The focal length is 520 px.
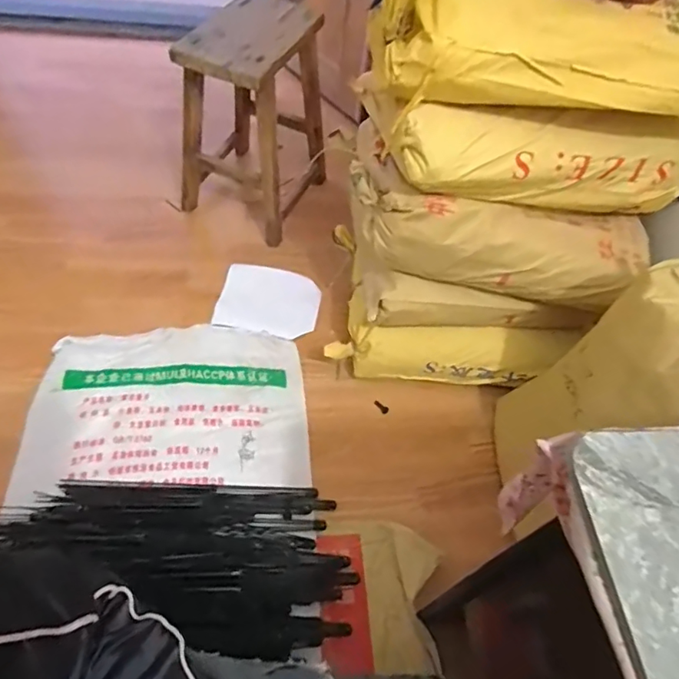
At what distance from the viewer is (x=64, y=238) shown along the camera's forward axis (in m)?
1.59

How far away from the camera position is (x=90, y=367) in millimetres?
1286

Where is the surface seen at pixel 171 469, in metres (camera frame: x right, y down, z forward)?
(-0.384, 0.298, 1.178)

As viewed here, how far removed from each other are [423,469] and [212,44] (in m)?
1.19

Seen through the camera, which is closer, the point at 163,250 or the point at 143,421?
the point at 143,421

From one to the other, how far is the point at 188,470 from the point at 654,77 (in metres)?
1.17

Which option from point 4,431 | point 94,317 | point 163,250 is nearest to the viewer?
point 4,431

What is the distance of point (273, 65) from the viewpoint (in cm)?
127.0

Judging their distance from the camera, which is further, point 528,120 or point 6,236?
point 6,236

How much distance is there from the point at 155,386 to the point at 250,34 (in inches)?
36.50

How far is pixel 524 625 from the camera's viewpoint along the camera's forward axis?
3.229ft

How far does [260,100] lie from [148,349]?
70.5cm

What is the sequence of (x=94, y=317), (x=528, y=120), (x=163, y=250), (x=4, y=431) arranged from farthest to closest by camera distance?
(x=163, y=250) > (x=94, y=317) > (x=4, y=431) > (x=528, y=120)

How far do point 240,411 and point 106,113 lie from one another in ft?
5.21

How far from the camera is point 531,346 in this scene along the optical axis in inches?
49.51

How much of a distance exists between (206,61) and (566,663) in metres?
1.46

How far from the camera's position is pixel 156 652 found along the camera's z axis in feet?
0.85

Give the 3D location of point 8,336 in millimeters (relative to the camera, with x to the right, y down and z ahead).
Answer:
(-875, -7, 1365)

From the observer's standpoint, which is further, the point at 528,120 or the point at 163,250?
the point at 163,250

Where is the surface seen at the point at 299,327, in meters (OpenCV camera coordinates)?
(-0.110, -0.033, 1.432)

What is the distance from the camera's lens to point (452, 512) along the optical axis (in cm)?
116.6

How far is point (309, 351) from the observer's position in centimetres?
139.1

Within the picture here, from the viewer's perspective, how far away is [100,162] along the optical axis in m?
1.95
